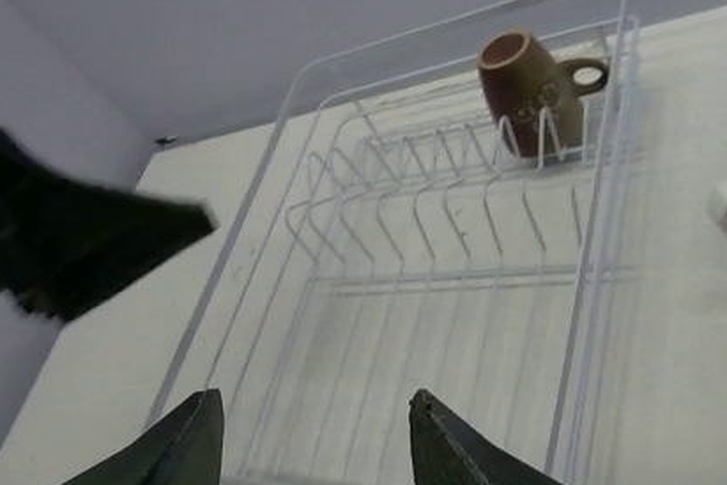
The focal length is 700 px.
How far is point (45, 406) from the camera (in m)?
0.838
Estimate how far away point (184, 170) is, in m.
0.953
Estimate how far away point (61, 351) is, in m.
0.887
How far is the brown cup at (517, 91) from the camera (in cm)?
55.6
